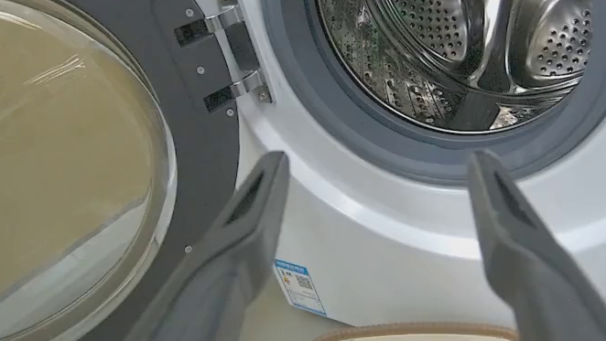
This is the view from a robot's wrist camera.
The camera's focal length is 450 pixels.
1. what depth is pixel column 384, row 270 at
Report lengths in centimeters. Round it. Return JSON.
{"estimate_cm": 56}
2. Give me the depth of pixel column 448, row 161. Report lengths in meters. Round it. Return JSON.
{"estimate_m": 0.44}
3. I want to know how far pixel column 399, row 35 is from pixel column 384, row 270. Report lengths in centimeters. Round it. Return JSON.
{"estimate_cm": 41}
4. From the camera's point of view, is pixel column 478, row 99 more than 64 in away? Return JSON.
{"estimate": false}
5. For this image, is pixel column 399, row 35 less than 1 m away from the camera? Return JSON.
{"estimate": true}
